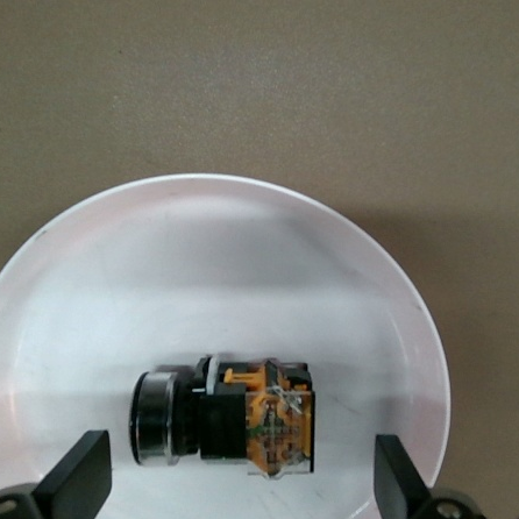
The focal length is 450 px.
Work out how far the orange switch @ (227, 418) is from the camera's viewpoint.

6.3 in

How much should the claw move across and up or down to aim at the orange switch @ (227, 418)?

left: 0.3 in; up: 0.4 in

